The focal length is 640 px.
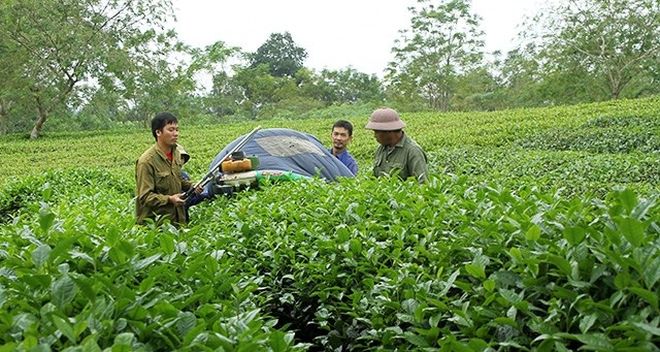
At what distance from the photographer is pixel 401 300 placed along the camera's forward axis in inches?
83.3

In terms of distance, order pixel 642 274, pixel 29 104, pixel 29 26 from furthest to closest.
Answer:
pixel 29 104 > pixel 29 26 > pixel 642 274

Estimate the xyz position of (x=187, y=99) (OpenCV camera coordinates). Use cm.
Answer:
(-682, -364, 3053)

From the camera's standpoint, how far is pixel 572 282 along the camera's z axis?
1.60m

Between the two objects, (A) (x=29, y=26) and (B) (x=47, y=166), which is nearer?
(B) (x=47, y=166)

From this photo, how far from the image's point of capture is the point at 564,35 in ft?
76.3

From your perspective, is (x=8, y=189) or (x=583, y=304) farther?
(x=8, y=189)

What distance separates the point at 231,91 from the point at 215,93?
3.86 feet

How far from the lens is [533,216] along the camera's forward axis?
2225 mm

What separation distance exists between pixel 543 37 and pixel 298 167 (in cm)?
2077

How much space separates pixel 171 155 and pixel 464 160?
663 cm

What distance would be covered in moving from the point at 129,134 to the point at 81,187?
15.0m

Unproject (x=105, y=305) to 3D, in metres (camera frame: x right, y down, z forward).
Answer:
(-0.56, 0.32, 1.59)

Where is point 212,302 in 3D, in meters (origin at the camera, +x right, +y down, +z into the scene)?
(-0.37, 0.40, 2.00)

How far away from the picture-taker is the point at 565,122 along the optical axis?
1377 centimetres

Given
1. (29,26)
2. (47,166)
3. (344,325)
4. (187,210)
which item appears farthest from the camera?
(29,26)

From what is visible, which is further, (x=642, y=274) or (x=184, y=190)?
(x=184, y=190)

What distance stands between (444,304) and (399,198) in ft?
3.99

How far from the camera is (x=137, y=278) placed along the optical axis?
205cm

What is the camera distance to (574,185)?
7.43 m

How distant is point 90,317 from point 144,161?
300 cm

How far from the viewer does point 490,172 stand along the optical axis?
852cm

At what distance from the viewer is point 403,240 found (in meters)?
2.63
